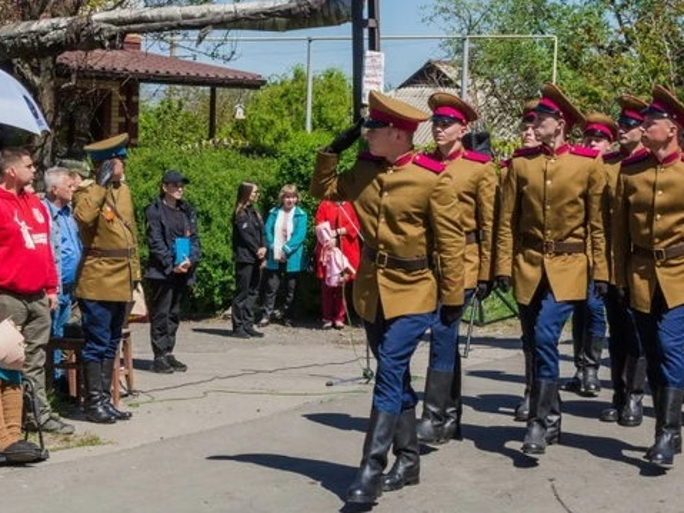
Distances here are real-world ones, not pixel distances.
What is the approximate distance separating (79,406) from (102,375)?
20.0 inches

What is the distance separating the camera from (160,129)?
2607 centimetres

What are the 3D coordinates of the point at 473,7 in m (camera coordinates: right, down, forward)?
(4.77, -9.01, 50.57)

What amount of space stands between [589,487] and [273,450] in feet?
6.66

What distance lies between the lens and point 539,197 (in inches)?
365

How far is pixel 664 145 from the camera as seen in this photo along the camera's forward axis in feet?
28.3

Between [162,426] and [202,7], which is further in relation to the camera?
[202,7]

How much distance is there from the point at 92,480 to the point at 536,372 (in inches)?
113

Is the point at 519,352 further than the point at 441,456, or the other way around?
the point at 519,352

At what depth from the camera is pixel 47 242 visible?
8.85 m

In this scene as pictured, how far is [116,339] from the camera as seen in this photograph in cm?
1006

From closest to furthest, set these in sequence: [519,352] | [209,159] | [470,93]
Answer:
[519,352] < [209,159] < [470,93]

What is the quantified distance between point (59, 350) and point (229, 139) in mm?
17475

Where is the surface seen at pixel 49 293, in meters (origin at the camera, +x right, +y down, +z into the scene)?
(-1.89, 0.24, 9.01)

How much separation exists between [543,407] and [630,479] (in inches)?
31.2

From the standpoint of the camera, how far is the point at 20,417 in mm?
8512

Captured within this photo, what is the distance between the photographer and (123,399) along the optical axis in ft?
35.4

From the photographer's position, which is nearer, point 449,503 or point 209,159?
point 449,503

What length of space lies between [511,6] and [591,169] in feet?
133

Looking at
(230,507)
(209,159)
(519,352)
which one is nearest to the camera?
(230,507)

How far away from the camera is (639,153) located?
349 inches

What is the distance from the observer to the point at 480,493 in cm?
783

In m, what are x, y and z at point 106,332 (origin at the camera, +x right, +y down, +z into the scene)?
(-1.67, 0.54, 9.90)
